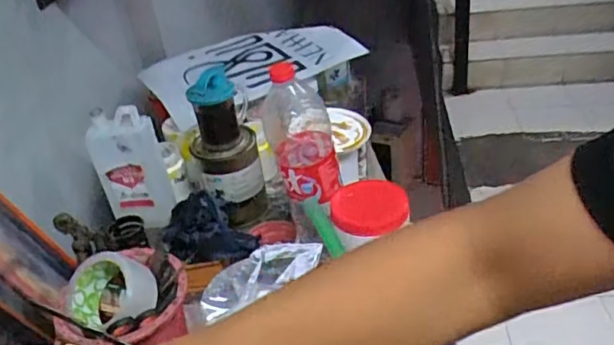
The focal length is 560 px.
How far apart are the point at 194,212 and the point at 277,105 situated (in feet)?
1.133

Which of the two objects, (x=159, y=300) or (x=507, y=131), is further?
(x=507, y=131)

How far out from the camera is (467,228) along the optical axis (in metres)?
0.327

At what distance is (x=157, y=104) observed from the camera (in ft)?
3.419

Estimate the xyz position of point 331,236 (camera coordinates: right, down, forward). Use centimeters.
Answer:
(2.9, 7.5, 65.2)

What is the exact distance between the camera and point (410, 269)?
0.326 m

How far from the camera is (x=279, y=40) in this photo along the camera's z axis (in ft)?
3.989

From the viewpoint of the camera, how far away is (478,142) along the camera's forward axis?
8.664 ft

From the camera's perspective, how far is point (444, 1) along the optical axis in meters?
2.609

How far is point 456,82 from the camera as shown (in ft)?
8.728

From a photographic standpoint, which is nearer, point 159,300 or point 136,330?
point 136,330

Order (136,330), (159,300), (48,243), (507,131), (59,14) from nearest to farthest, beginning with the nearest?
(136,330) → (159,300) → (48,243) → (59,14) → (507,131)

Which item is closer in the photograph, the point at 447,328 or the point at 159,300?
the point at 447,328

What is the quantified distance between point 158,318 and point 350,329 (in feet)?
1.097

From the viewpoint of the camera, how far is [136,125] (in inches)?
34.20

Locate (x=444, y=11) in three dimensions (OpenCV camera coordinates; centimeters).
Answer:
(65.8, -76.7, 266.4)

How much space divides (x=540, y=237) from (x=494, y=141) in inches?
95.88

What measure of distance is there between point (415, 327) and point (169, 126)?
0.785 metres

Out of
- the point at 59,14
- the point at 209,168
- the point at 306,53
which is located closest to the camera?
the point at 209,168

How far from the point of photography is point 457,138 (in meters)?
2.636

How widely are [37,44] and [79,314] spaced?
497mm

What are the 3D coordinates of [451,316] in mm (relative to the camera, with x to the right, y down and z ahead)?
(85, 84, 326)

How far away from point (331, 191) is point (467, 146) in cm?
207.3
